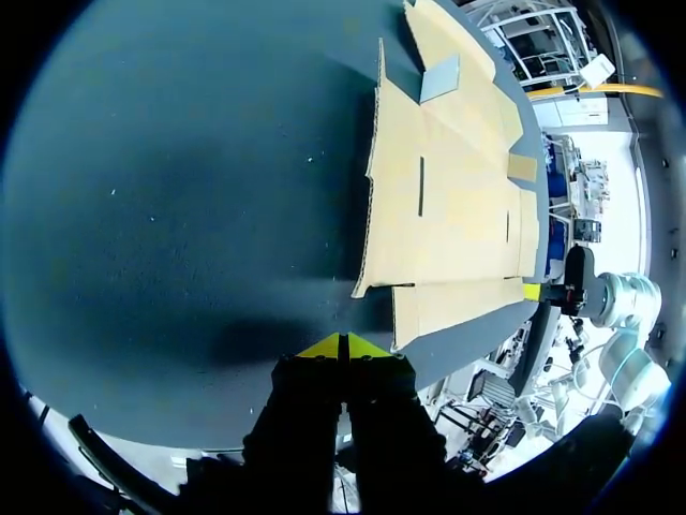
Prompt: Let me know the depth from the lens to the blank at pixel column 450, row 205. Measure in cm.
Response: 16.7

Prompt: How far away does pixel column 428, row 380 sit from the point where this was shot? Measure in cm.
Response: 18.4

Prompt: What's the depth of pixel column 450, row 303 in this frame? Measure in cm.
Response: 17.0

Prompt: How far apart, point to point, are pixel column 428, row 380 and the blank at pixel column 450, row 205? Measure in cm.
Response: 16.3

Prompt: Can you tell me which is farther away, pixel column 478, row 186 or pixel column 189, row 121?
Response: pixel column 478, row 186

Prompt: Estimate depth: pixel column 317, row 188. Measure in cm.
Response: 11.1

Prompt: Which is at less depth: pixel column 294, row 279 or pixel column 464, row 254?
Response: pixel column 294, row 279

